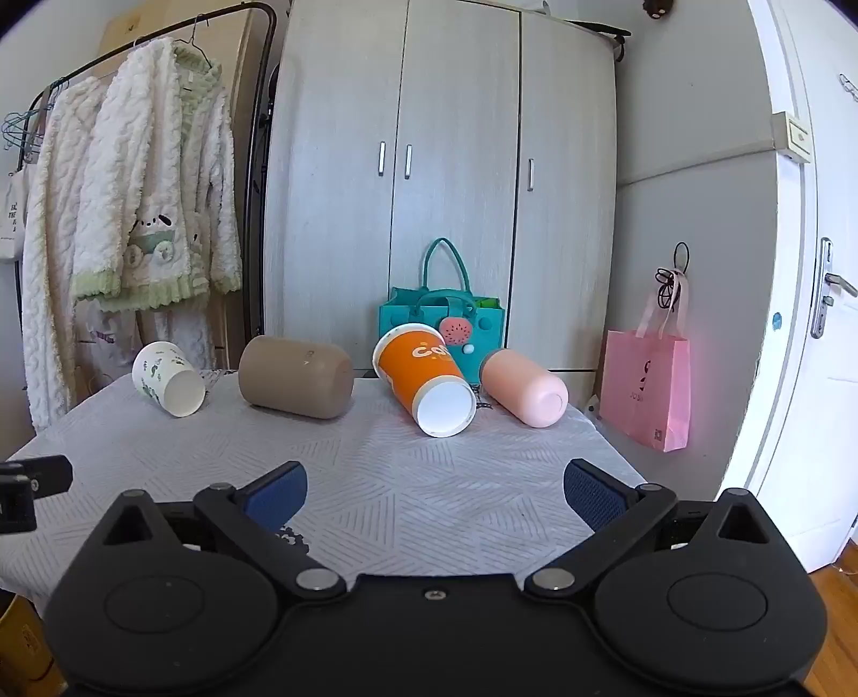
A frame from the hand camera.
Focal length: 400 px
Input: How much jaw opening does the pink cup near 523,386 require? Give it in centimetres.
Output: About 5.8 centimetres, judging by the image.
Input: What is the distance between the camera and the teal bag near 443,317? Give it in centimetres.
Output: Looks like 90.8 centimetres.
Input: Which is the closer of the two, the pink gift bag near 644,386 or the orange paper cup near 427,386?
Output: Pretty sure it's the orange paper cup.
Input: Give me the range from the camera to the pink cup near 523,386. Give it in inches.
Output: It's 15.5 inches away.
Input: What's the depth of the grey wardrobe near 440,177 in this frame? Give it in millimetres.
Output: It's about 994 millimetres away.
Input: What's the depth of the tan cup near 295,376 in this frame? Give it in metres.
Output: The camera is 0.354 metres from the tan cup near 295,376.
